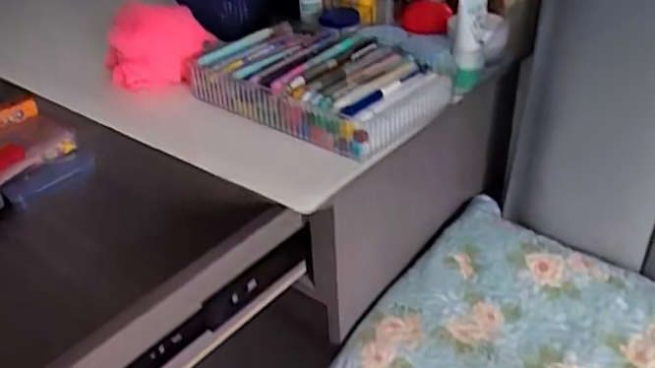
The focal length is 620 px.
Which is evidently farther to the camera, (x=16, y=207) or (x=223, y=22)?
(x=223, y=22)

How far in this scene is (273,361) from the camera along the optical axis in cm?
137.2

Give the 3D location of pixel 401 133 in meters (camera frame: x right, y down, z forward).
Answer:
(0.072, -0.049, 0.604)

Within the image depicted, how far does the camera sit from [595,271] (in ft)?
2.289

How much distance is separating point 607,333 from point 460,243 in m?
0.187

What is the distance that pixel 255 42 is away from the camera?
74.6cm

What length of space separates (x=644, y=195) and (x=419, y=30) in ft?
1.224

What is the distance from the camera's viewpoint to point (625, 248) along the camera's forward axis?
85.7 cm

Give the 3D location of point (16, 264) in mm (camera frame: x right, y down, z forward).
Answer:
(-357, 92, 715)

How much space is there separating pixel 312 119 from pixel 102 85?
356mm

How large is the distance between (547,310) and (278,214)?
12.36 inches

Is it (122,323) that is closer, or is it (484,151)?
(122,323)

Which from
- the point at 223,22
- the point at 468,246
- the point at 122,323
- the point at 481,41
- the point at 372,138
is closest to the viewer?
the point at 122,323

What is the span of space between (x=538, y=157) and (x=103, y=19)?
1.910ft

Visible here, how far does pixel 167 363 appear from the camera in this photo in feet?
1.788

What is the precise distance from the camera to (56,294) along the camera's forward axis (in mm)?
691

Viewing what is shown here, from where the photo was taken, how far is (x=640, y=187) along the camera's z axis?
32.23 inches

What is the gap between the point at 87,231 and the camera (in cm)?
73.3

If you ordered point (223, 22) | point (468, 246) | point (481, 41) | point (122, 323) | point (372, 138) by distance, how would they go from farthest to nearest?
point (223, 22)
point (468, 246)
point (481, 41)
point (372, 138)
point (122, 323)

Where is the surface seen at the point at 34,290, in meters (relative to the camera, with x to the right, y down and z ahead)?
(-0.329, 0.120, 0.702)

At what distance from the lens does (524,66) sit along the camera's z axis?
79.1cm

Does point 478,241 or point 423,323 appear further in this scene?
point 478,241

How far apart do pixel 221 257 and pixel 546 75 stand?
419 millimetres
